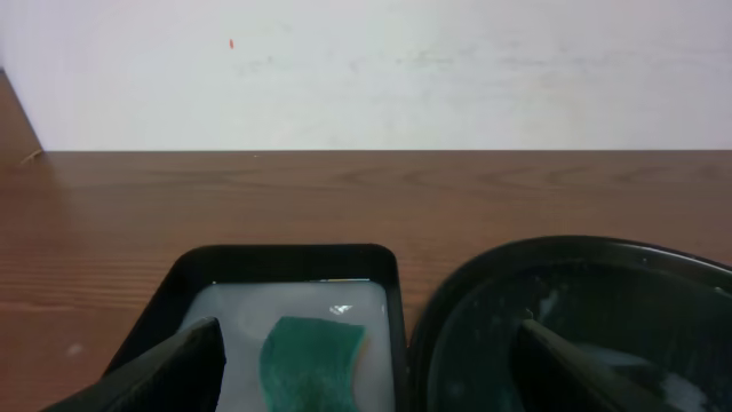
Which is nearest the camera out of the spot at (678, 171) and the spot at (512, 204)?
The spot at (512, 204)
Please tell me the depth of the spot at (294, 211) as seen from the camera. [centimeters]
45.4 centimetres
I'd like the distance from the camera to the spot at (669, 105). [centimeters]
55.9 centimetres
